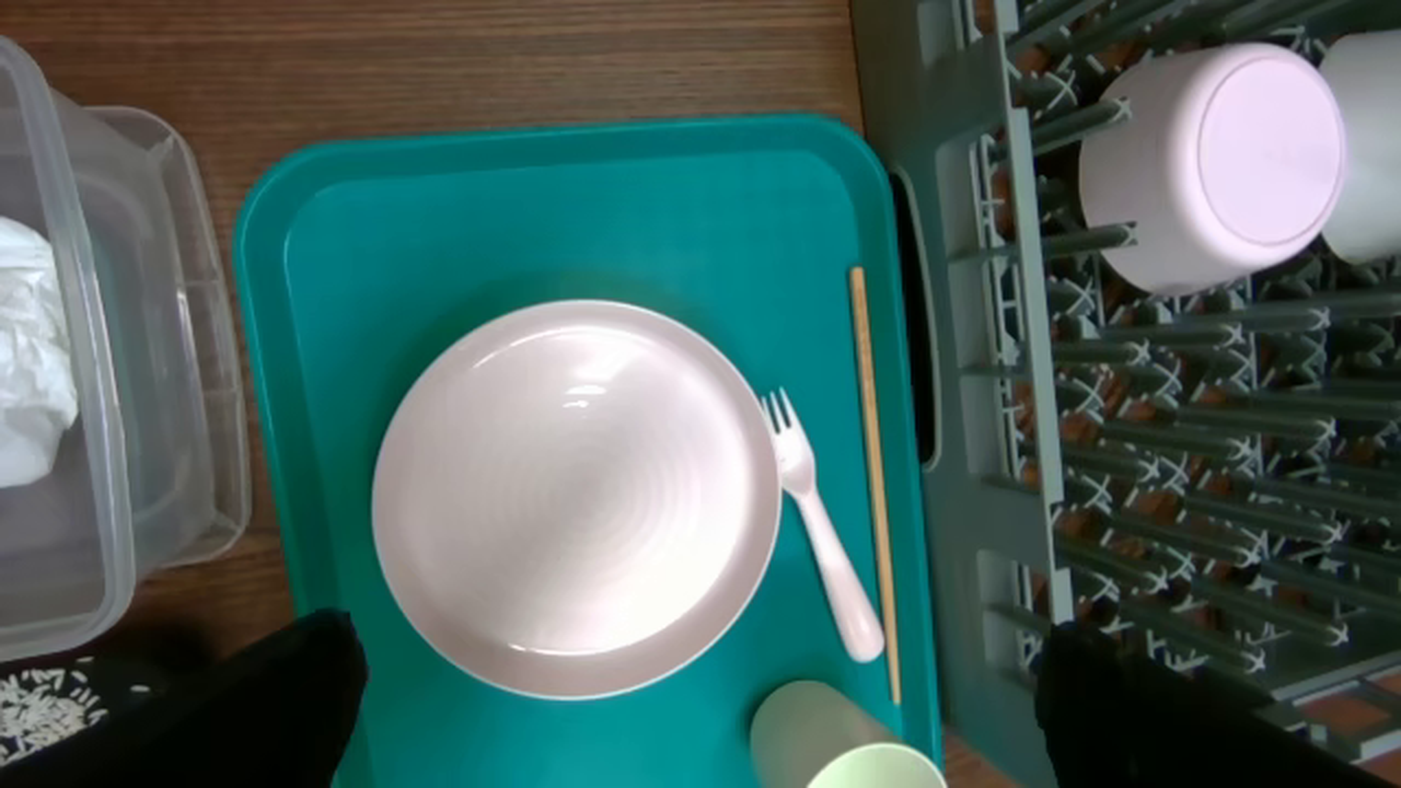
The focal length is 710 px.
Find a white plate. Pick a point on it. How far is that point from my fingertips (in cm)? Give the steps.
Where the fingertips would meet: pixel (695, 648), depth ~ 9.5 cm
White plate: pixel (581, 495), depth ~ 34.4 cm
Forward = object depth - fingertip depth = 34.4 - 9.5 = 24.9 cm
Right of the fingertips ~ -5.8 cm
Down from the fingertips ~ 1.4 cm
Total distance = sqrt(forward**2 + right**2 + down**2) = sqrt(24.9**2 + (-5.8)**2 + 1.4**2) = 25.6 cm
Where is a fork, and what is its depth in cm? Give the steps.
Position in the image: (863, 638)
Edges: (769, 395), (871, 660)
Apparent size = sqrt((871 - 769)**2 + (660 - 395)**2) = 284 px
Physical size ~ 15.5 cm
Depth = focal length * physical size / apparent size = 710 * 15.5 / 284 = 38.8 cm
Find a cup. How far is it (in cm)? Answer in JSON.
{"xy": [819, 745], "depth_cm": 30.9}
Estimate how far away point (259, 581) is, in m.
0.319
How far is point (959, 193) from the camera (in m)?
0.314
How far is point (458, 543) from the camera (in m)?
0.331
